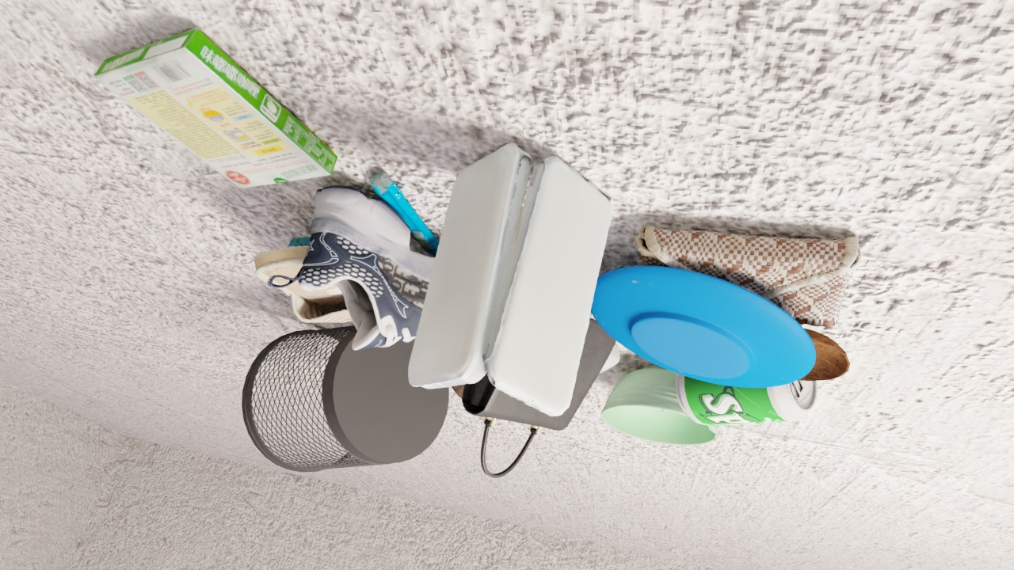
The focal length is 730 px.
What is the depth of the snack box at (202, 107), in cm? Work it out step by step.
Edges: (140, 47), (317, 177)
Physical size ≈ 19.6 cm
Size in the image = √((317 - 140)² + (177 - 47)²) = 220 px
Distance = focal length × physical size / size in the image = 730 × 19.6 / 220 = 65.0 cm
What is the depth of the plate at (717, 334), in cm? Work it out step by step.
Edges: (595, 292), (814, 364)
Physical size ≈ 22.7 cm
Size in the image = √((814 - 595)² + (364 - 292)²) = 231 px
Distance = focal length × physical size / size in the image = 730 × 22.7 / 231 = 71.7 cm
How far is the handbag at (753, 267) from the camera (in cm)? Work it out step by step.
Edges: (637, 247), (858, 259)
Physical size ≈ 20.3 cm
Size in the image = √((858 - 637)² + (259 - 247)²) = 221 px
Distance = focal length × physical size / size in the image = 730 × 20.3 / 221 = 67.1 cm
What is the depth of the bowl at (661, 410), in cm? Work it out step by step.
Edges: (607, 398), (715, 434)
Physical size ≈ 15.1 cm
Size in the image = √((715 - 607)² + (434 - 398)²) = 114 px
Distance = focal length × physical size / size in the image = 730 × 15.1 / 114 = 96.7 cm
